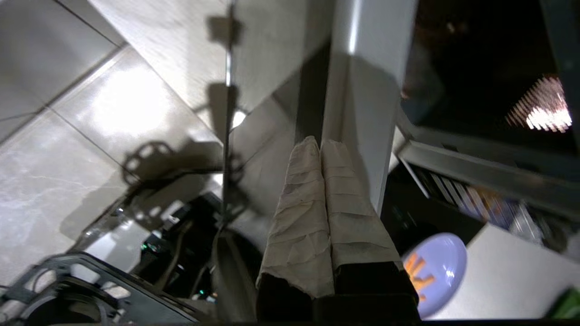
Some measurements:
In this picture, how far from the camera is the spot at pixel column 526, row 148 in cm?
about 30.8 centimeters
For the spot at pixel column 171, row 24 and the spot at pixel column 127, row 129, whose distance to the camera is larger?
the spot at pixel column 127, row 129
What is the distance between the camera and the plate in cm? Answer "N/A" if you can't see it.
about 63.5 centimeters
